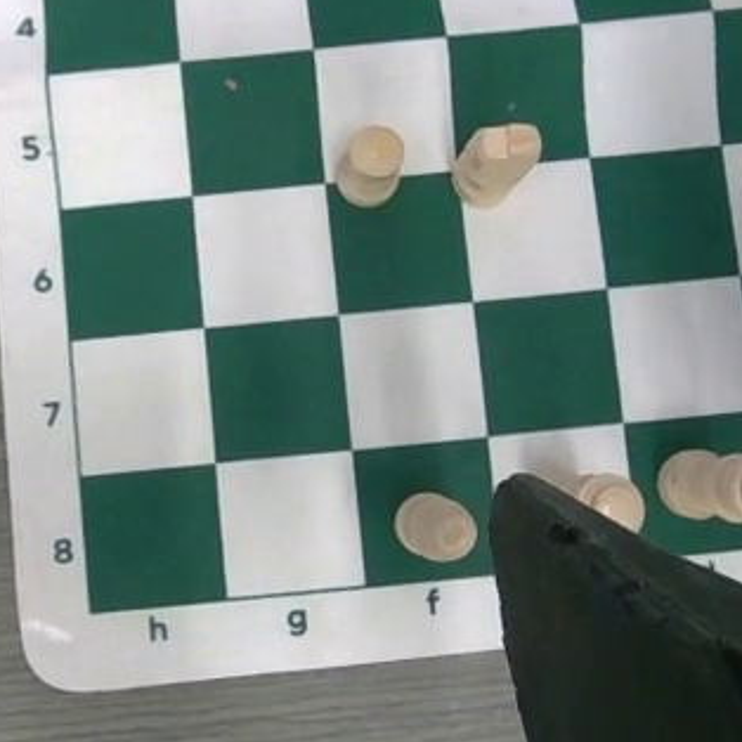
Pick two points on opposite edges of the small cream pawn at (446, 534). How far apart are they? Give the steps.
Actual span ≈ 2.2 cm
Edge pixels: (400, 511), (474, 548)
Span in the image = √((474 - 400)² + (548 - 511)²) = 83 px
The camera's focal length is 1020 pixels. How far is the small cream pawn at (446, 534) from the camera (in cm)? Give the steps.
Distance = focal length × actual span / span in the image = 1020 × 2.2 / 83 = 27.0 cm
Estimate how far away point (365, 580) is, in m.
0.274
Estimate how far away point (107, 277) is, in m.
0.282
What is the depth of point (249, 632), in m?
0.273
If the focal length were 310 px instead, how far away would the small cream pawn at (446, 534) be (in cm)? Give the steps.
Distance = focal length × actual span / span in the image = 310 × 2.2 / 83 = 8.2 cm
